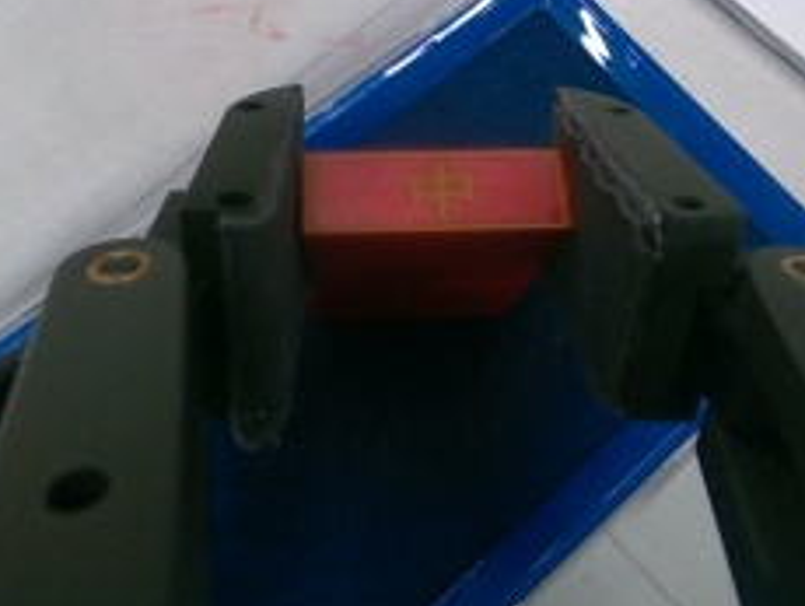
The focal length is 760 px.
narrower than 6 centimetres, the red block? yes
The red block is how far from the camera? That's 9.9 centimetres.
